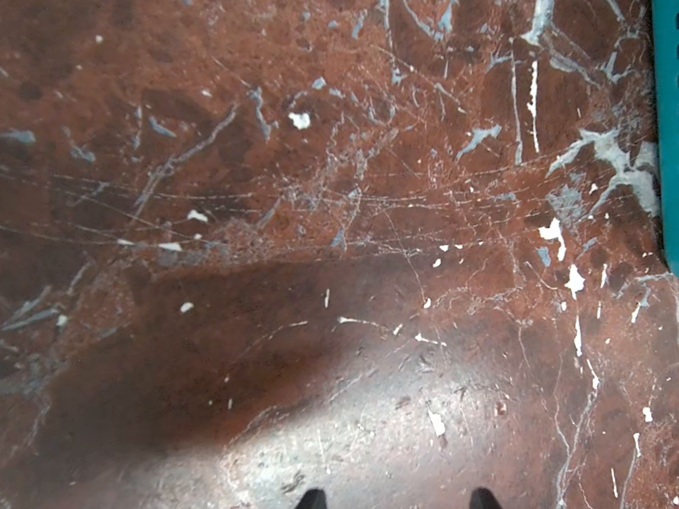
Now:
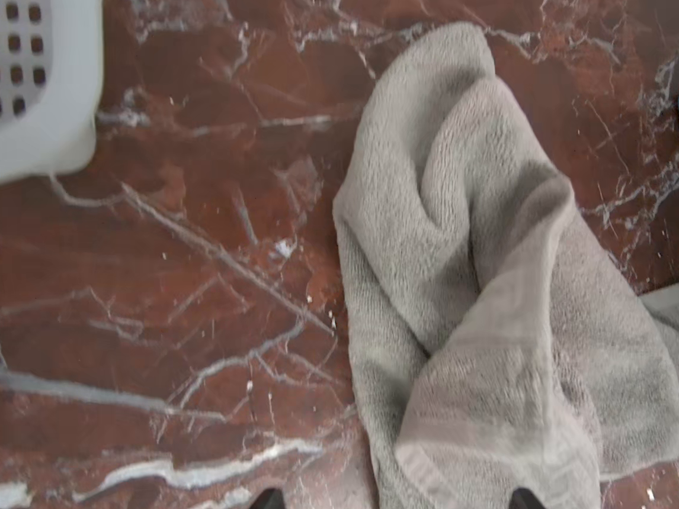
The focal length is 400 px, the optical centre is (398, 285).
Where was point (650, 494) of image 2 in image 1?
[647, 414]
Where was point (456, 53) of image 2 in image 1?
out of view
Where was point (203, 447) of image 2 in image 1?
out of view
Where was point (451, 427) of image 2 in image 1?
moved
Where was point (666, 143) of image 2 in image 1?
out of view
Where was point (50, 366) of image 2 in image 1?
out of view
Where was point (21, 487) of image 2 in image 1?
out of view
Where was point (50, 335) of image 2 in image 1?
out of view
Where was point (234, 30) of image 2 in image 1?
out of view
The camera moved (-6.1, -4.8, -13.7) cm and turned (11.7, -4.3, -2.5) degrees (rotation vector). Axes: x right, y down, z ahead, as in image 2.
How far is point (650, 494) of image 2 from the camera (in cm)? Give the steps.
Same point in image 1: (647, 414)
Lens distortion: small, but non-square pixels can throw off triangulation
Depth by eye: about 31.0 cm
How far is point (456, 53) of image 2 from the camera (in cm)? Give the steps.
Same point in image 1: out of view, so can't triangulate
Depth by eye: about 24.2 cm
